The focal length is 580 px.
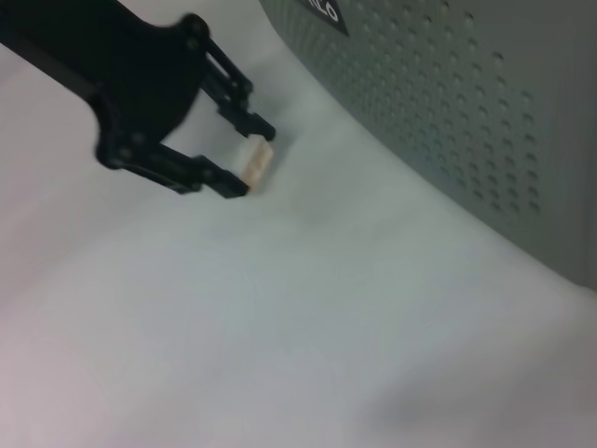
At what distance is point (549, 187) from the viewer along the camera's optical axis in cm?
20.2

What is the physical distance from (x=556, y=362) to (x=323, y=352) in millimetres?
105

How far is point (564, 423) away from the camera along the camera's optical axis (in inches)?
9.21

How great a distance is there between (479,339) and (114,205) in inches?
10.15

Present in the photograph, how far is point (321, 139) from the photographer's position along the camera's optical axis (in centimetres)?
36.1

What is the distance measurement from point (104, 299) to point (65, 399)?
6.1cm

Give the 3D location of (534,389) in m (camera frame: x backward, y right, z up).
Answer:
(-0.244, 0.099, -0.070)

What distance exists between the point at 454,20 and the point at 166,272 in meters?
0.23

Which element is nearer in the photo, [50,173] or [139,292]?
[139,292]

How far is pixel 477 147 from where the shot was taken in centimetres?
22.5

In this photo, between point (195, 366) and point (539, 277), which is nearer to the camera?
point (539, 277)

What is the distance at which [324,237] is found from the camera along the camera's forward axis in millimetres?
323

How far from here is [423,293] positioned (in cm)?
28.4

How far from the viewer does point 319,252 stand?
0.32 meters

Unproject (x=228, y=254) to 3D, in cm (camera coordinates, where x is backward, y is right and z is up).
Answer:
(-34.2, -4.1, -1.8)

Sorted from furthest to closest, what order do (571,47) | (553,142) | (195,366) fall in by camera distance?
(195,366), (553,142), (571,47)

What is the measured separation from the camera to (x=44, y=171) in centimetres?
45.1

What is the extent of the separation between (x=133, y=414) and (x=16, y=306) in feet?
0.43

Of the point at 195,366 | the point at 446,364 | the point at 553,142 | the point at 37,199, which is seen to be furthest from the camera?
the point at 37,199

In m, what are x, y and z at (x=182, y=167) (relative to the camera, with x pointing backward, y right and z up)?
(-0.286, -0.057, 0.028)

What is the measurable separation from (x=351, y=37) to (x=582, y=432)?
0.19 m

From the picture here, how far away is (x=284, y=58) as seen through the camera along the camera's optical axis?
0.41m

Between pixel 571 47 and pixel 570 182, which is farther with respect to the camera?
pixel 570 182
